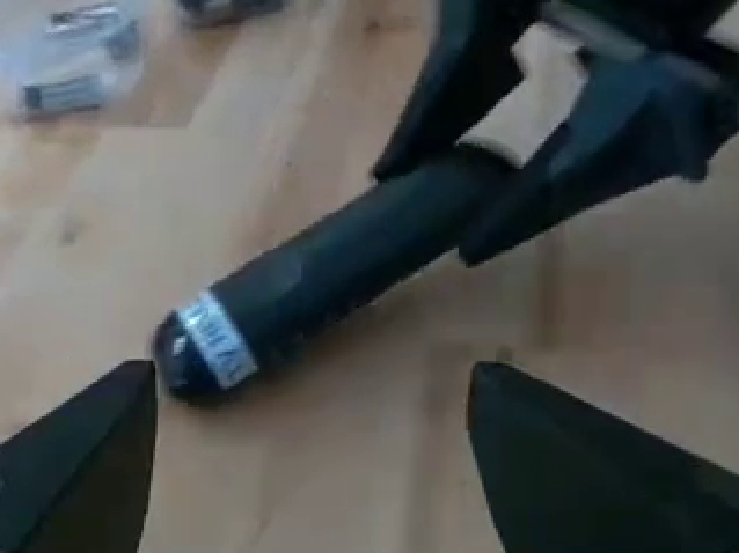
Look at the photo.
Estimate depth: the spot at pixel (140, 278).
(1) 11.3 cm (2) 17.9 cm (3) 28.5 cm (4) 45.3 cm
(3) 28.5 cm
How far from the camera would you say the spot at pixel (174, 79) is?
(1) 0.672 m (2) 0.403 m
(2) 0.403 m
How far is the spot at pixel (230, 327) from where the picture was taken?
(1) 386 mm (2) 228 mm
(2) 228 mm
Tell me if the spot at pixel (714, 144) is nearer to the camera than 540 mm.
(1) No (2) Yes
(2) Yes
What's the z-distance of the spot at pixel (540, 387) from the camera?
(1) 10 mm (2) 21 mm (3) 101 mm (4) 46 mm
(3) 101 mm
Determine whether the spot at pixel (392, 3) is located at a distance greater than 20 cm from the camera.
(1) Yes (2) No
(1) Yes
